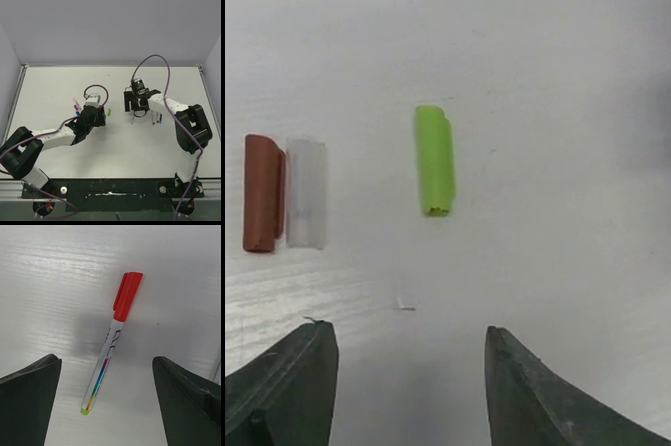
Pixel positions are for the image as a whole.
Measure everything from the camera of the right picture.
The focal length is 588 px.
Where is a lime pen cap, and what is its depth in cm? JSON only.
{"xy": [436, 160], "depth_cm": 22.3}
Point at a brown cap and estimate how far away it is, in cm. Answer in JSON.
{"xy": [263, 191], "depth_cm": 20.7}
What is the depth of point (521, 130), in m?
0.243
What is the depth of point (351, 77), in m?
0.230
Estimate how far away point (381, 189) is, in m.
0.226
